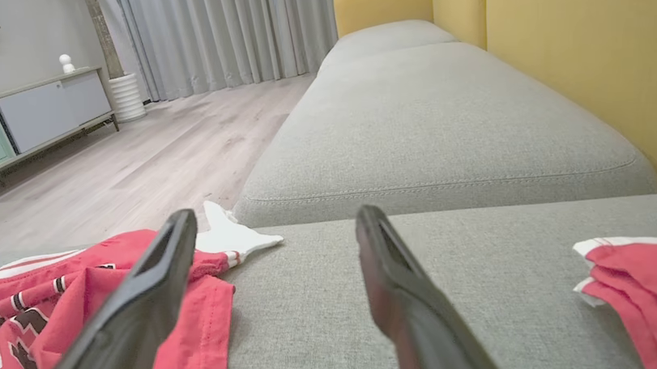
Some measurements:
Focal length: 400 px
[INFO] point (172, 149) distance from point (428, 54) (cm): 146
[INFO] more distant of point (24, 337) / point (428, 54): point (428, 54)
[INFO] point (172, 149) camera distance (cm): 211
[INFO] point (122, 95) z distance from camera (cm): 298
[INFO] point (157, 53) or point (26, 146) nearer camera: point (26, 146)
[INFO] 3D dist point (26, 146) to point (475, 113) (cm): 233
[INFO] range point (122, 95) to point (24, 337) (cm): 318
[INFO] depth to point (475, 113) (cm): 66
